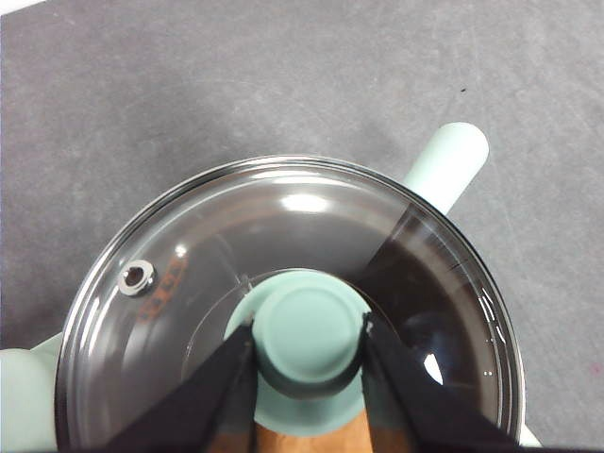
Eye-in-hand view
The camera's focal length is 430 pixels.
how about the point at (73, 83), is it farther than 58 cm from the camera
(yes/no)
no
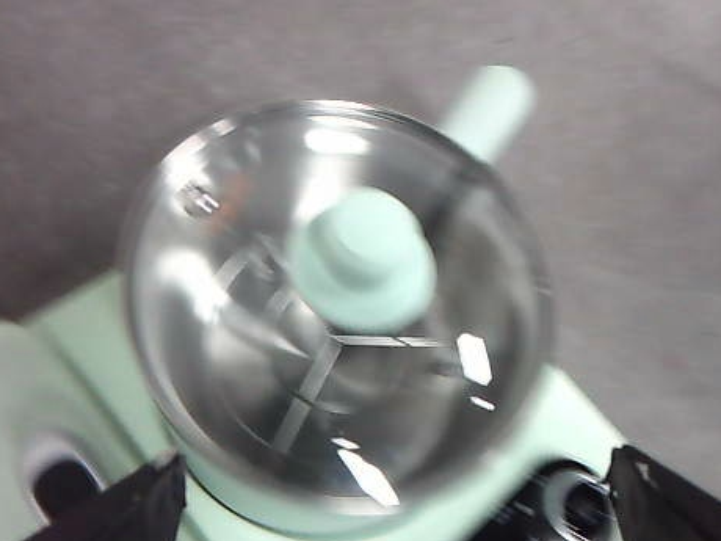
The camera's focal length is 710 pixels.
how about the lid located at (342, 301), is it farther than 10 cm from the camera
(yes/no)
yes
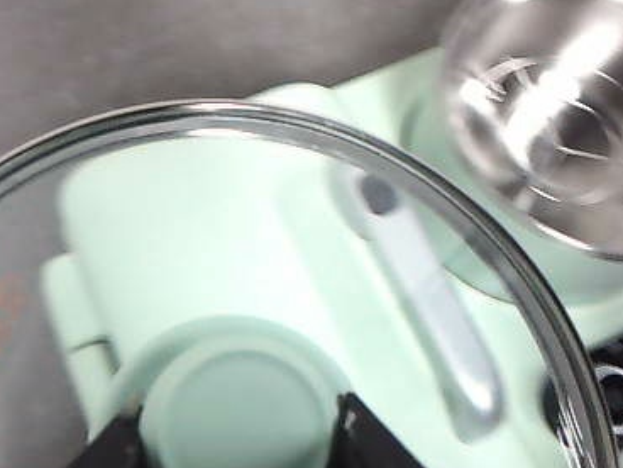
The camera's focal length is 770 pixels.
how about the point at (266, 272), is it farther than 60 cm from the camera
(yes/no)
no
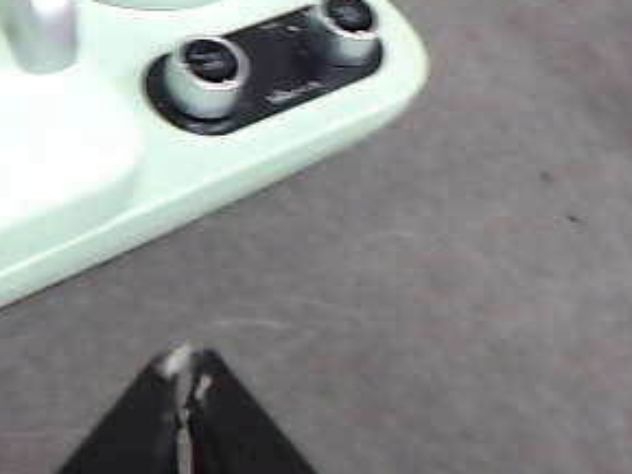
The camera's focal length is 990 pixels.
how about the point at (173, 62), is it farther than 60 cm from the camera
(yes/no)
no
